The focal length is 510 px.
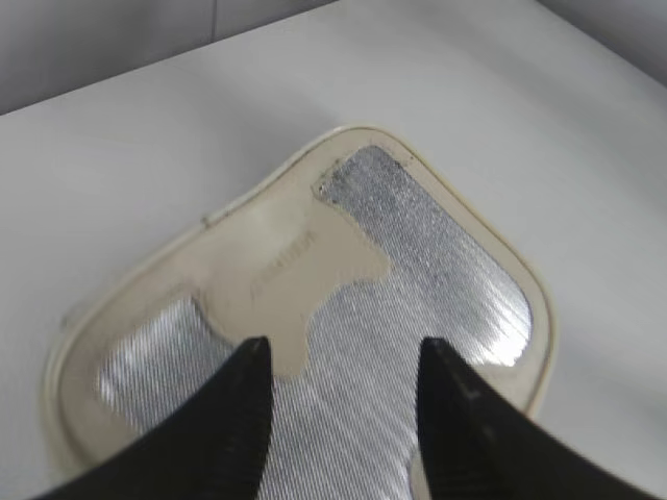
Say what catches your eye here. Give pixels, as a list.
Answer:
- mesh lid (437, 280)

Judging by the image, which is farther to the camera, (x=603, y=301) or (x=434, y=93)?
(x=434, y=93)

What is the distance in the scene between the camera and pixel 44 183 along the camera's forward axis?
37.4cm

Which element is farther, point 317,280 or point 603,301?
point 603,301

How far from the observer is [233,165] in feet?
1.397

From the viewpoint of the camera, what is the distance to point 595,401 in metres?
0.371

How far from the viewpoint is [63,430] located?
0.282 metres

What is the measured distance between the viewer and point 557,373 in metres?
0.377

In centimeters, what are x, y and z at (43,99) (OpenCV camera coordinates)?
(-25.2, -11.6, 44.9)

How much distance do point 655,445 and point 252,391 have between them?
0.377m

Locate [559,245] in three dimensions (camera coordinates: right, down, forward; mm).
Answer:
(199, 11, 455)

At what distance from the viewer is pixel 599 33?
66.5 cm

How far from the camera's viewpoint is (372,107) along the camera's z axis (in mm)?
510

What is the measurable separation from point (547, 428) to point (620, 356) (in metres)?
0.098

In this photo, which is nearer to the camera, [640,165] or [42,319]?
[42,319]

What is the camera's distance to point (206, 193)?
40.2cm

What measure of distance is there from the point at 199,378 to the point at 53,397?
7.9 cm

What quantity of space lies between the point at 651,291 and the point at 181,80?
17.98 inches
